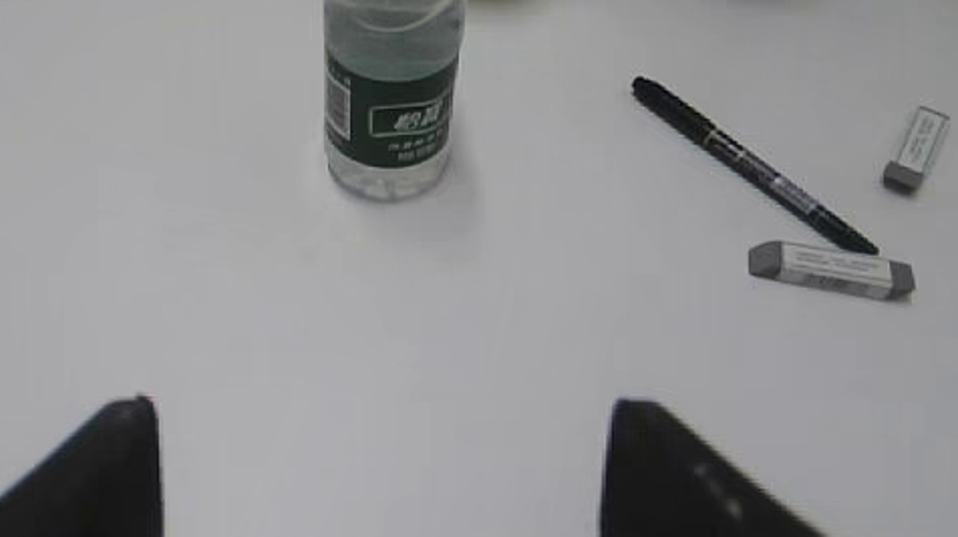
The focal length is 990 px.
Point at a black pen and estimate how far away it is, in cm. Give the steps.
Location: (685, 119)
Edge pixels: (634, 82), (873, 254)
Size in pixels = sqrt((873 - 634)^2 + (254 - 82)^2) = 294 px
True size: about 13.7 cm
Depth = focal length * true size / size in pixels = 990 * 13.7 / 294 = 46.1 cm
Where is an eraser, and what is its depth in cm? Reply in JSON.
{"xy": [868, 276], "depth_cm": 42.5}
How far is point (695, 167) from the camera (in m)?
0.48
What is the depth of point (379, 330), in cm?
41.5
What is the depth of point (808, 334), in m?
0.42
